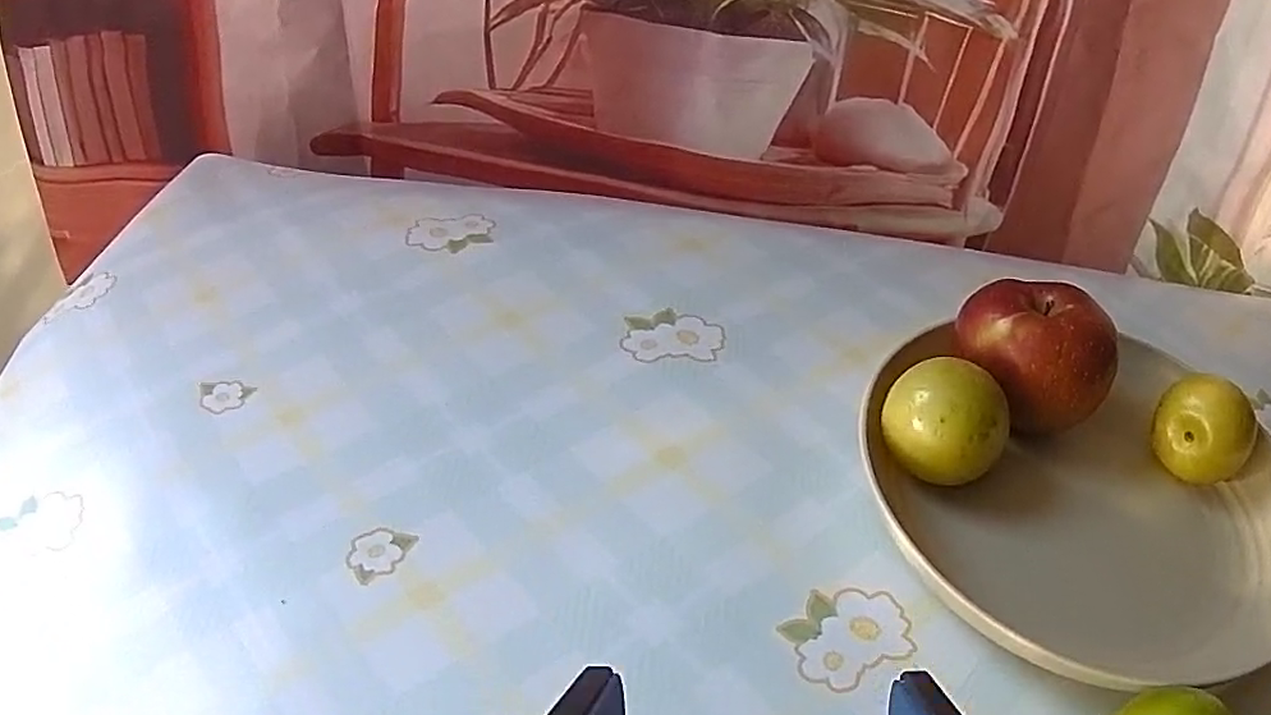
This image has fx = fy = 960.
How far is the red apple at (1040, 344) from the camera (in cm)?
38.5
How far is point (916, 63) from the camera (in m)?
0.54
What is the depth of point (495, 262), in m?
0.44
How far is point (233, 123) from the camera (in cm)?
55.4
